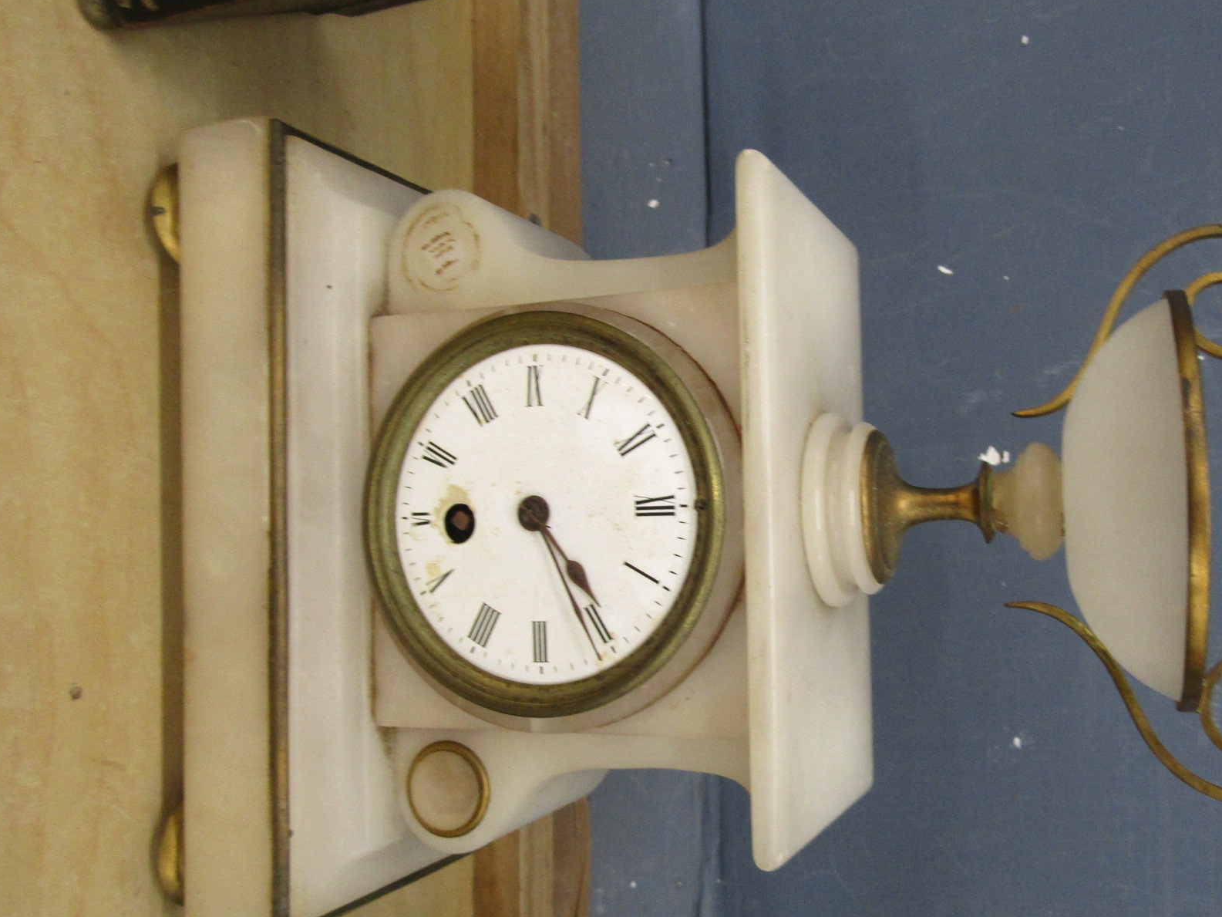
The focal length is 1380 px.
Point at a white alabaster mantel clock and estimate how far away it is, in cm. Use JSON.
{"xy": [583, 523], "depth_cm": 35.1}
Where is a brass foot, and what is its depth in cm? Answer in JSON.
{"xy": [166, 211], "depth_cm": 37.4}
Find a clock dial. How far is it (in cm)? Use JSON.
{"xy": [556, 514], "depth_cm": 35.2}
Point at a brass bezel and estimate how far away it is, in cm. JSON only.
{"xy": [705, 553], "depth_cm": 34.8}
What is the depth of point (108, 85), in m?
0.36
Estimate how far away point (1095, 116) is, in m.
0.49
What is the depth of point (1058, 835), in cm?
48.4
